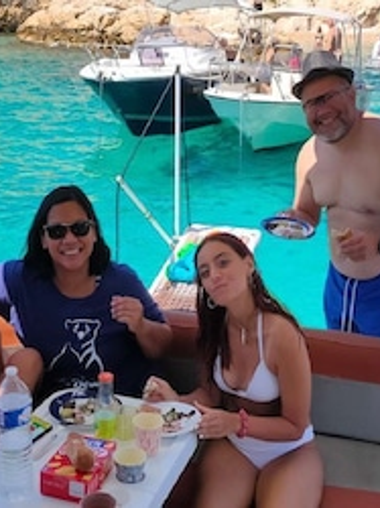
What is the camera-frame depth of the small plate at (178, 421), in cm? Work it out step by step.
Edges: (161, 414), (201, 414)
Real span across the line of sight ≈ 12.3 cm
Span in the image = 201 − 161 = 40 px
Focal length ≈ 770 px
Distance = focal length × real span / span in the image = 770 × 12.3 / 40 = 236.8 cm
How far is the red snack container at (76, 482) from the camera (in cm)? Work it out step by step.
Edges: (41, 469), (111, 469)
Real span across the line of sight ≈ 18.2 cm
Span in the image = 111 − 41 = 70 px
Distance = focal length × real span / span in the image = 770 × 18.2 / 70 = 200.2 cm
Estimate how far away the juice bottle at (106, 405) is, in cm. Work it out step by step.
Edges: (110, 372), (103, 439)
Real span across the line of sight ≈ 20.4 cm
Span in the image = √((110 − 103)² + (439 − 372)²) = 67 px
Distance = focal length × real span / span in the image = 770 × 20.4 / 67 = 234.4 cm
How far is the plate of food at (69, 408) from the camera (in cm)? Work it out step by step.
Edges: (48, 405), (95, 405)
Real span across the line of sight ≈ 14.5 cm
Span in the image = 95 − 48 = 47 px
Distance = focal length × real span / span in the image = 770 × 14.5 / 47 = 237.6 cm
